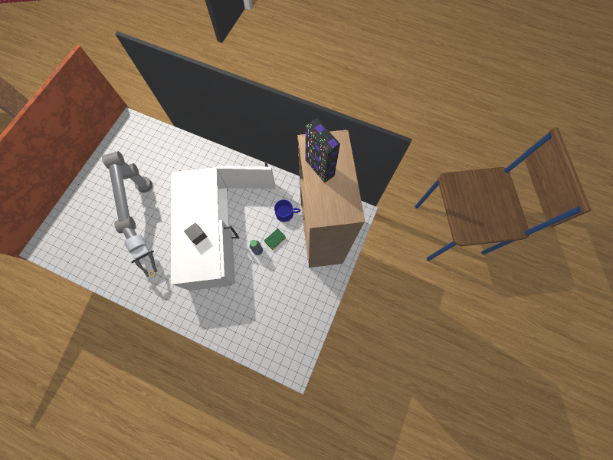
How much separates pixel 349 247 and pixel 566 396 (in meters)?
1.83

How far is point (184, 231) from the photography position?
1285 mm

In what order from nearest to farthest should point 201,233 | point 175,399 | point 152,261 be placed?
point 201,233 → point 152,261 → point 175,399

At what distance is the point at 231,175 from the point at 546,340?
2155 millimetres

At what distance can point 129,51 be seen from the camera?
1651mm

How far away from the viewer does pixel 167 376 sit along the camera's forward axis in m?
1.97

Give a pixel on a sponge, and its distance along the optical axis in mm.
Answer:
(274, 238), 1521 mm

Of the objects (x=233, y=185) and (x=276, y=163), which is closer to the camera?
(x=233, y=185)

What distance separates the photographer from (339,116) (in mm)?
1421

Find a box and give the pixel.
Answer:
(321, 149)

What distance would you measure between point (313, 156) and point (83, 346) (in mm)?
2027

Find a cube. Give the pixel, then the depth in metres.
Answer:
[195,234], 1.282 metres

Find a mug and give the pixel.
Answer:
(284, 210)

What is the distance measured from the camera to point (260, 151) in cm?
205.1

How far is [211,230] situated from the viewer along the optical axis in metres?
1.35

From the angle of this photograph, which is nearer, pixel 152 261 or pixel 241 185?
pixel 152 261

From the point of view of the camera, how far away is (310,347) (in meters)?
1.40

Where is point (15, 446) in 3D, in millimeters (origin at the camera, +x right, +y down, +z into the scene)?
(-1674, 1246, 1858)

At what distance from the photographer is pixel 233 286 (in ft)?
4.85

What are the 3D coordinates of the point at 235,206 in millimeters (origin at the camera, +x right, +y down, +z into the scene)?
(-351, -116, 1598)

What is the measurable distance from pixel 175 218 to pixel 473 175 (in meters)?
1.63
